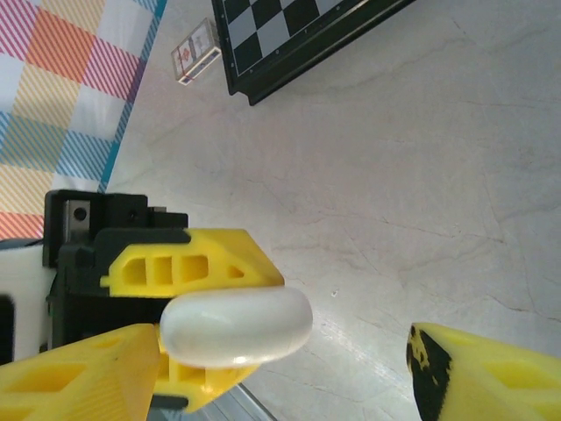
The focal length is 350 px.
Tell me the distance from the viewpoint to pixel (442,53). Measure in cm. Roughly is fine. 32
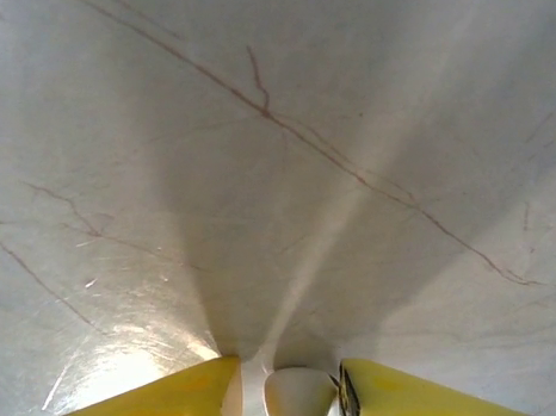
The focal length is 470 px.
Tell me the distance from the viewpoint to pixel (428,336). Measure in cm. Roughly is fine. 9
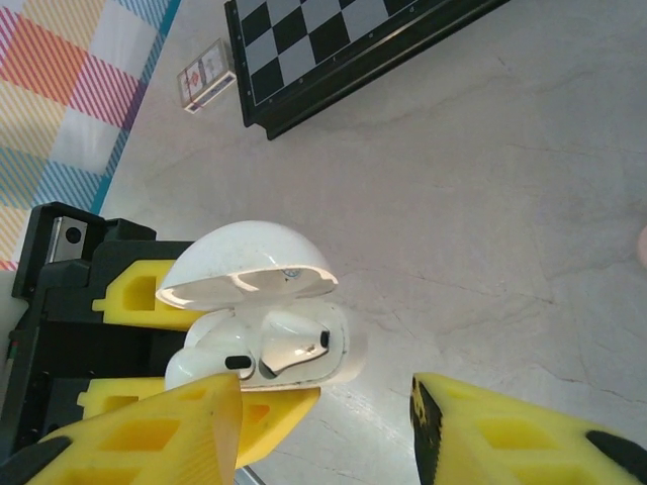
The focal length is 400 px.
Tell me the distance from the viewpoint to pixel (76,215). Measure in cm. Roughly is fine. 14
